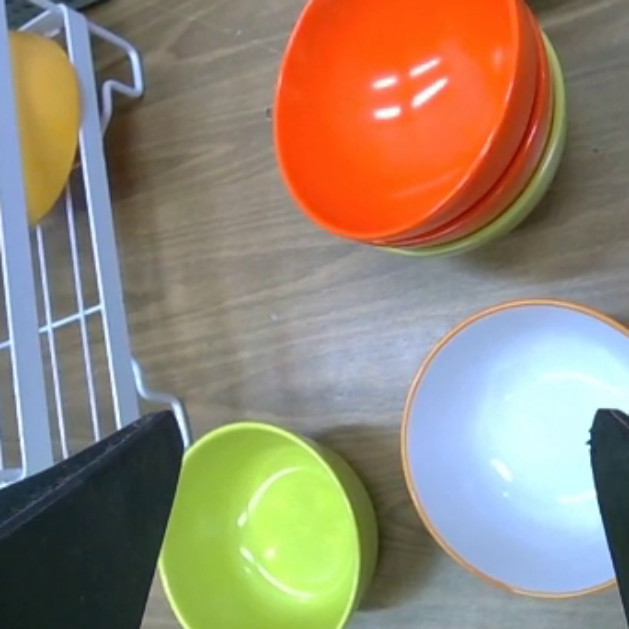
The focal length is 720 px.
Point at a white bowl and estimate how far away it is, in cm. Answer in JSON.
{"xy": [506, 398], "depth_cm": 31.9}
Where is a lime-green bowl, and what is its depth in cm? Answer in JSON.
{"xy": [269, 550], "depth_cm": 37.6}
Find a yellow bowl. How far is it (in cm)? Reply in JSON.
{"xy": [556, 146], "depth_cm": 27.2}
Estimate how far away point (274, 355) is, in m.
0.390
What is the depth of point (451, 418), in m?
0.309
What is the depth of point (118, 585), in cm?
11.8
